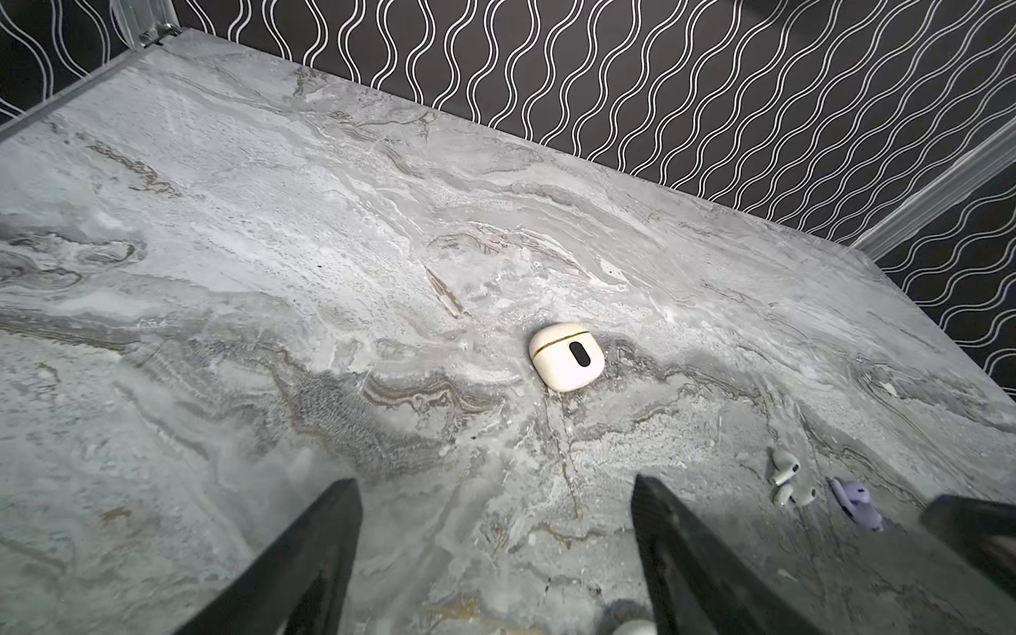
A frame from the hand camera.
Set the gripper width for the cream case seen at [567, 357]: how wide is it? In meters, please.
Approximately 0.052 m.
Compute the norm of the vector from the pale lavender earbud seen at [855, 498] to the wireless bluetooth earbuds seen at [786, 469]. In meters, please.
Just about 0.065 m.
